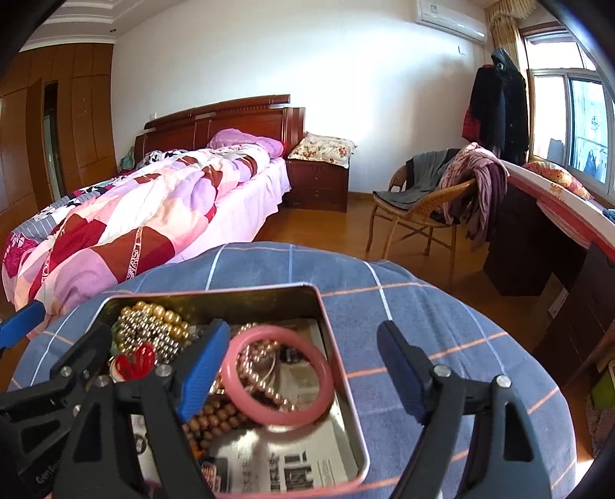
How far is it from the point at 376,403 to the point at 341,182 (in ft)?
6.345

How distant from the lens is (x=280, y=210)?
2064 mm

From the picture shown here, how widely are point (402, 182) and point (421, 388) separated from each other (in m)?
1.403

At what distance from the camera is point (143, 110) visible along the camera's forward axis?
201.7 cm

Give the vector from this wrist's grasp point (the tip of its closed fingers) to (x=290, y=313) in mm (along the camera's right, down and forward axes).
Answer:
(-10, 8, 75)

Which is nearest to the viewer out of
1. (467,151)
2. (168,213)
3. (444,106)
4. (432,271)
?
(168,213)

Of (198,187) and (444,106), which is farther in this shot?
(444,106)

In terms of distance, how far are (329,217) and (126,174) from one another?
1.919 metres

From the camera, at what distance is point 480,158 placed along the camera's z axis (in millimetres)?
680

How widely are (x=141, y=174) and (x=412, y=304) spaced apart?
4.330ft

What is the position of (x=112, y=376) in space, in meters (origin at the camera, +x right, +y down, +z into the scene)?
(-0.154, 0.094, 0.129)

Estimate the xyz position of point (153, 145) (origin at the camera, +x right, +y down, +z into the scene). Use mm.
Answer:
(-1681, -1333, 2067)

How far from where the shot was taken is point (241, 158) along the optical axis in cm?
130.8

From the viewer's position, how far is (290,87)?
1.812 m

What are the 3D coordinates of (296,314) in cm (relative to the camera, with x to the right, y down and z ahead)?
(-0.3, 4.7, 20.6)

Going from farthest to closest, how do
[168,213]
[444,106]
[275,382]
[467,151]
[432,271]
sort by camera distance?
[444,106], [432,271], [467,151], [168,213], [275,382]

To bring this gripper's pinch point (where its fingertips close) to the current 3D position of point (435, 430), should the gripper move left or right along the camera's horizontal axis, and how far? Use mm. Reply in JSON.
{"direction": "right", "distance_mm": 36}

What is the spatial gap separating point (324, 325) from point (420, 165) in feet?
4.404

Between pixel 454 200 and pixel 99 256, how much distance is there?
123.0 cm

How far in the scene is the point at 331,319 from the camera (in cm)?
20.8

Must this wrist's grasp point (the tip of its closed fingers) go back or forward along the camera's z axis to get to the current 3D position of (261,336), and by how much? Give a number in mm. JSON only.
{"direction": "forward", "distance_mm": 31}

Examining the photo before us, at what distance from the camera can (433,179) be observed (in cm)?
107.5

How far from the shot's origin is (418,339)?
0.585 feet

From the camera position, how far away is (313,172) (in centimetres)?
188.0

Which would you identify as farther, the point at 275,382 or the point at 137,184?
the point at 137,184

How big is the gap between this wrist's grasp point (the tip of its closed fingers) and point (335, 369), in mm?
39
